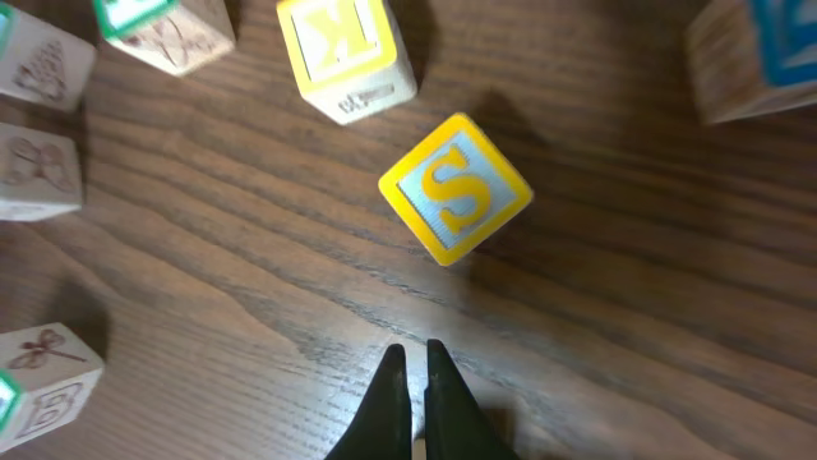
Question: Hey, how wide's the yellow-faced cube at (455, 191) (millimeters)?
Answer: Probably around 30 millimeters.

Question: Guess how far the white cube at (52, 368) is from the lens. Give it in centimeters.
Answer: Its depth is about 15.3 centimeters.

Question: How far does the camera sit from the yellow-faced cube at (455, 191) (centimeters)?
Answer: It's about 10.8 centimeters away.

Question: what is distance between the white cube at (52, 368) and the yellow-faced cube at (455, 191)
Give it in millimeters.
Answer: Straight line: 163 millimeters.

